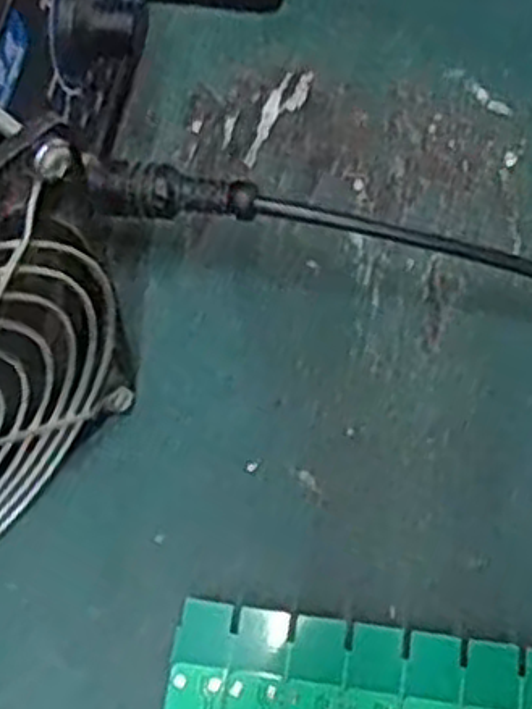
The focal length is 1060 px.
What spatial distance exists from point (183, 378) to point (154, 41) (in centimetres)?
13.1

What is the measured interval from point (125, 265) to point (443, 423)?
0.345ft

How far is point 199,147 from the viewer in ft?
1.132

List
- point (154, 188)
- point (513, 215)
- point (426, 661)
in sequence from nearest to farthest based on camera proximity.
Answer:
point (426, 661), point (154, 188), point (513, 215)

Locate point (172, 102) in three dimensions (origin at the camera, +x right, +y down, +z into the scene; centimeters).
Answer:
(-3.1, -8.4, 35.3)

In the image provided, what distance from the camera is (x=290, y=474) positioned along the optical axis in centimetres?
29.2

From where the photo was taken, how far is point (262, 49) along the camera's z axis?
0.365 meters

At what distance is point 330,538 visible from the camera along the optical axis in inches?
11.19

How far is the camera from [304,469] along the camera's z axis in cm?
29.3

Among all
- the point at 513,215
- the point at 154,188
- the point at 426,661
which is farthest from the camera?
the point at 513,215

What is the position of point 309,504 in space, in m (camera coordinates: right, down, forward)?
(0.012, 0.041, 0.288)

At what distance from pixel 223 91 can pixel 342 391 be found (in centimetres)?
11.7

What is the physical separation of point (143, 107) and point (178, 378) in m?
0.102

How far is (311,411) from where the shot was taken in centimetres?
30.1

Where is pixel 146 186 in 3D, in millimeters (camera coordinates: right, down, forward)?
(-33, -46, 289)

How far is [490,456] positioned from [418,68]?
0.142 metres

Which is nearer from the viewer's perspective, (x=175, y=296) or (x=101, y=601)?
(x=101, y=601)

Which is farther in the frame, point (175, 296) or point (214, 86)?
point (214, 86)

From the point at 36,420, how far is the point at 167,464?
0.046 m

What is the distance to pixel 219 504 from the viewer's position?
0.944ft

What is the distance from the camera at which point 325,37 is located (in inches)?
14.50

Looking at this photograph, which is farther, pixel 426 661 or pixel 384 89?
pixel 384 89

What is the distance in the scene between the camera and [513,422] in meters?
0.299
